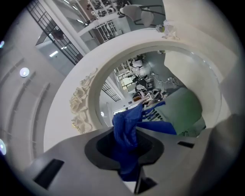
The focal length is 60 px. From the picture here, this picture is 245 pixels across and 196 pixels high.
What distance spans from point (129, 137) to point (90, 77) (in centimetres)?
24.8

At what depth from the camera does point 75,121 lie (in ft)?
0.40

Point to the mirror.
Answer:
(180, 84)

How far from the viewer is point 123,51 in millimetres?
253

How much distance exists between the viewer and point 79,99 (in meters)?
0.16

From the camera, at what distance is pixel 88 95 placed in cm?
18.2

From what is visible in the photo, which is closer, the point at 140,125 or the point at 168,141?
the point at 168,141

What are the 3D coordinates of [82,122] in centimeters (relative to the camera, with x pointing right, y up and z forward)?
(-10.0, -6.4, 12.4)

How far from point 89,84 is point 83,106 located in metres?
0.09

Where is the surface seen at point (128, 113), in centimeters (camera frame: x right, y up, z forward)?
(1.1, -2.9, 10.5)

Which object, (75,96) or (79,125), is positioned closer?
(79,125)

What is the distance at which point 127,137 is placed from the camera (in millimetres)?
83

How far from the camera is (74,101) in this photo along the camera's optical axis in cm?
15.7

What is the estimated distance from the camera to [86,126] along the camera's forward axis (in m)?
0.12

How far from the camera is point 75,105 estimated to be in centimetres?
14.9

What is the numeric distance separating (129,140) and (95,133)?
54 millimetres

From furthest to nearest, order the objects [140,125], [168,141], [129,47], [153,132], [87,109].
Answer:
[129,47], [87,109], [140,125], [153,132], [168,141]

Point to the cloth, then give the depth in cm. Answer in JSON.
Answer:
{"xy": [128, 130], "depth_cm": 8.8}

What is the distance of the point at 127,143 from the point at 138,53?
1.367 feet
